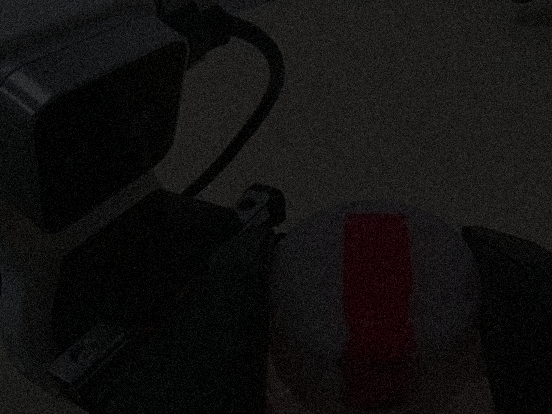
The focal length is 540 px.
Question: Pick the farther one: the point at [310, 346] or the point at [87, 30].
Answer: point at [87, 30]

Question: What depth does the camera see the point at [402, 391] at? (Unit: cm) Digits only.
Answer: 8.1

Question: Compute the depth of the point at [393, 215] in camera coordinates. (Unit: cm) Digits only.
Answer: 9.5

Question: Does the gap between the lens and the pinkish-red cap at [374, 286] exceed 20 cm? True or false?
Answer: false

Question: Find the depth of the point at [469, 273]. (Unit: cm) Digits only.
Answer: 8.7

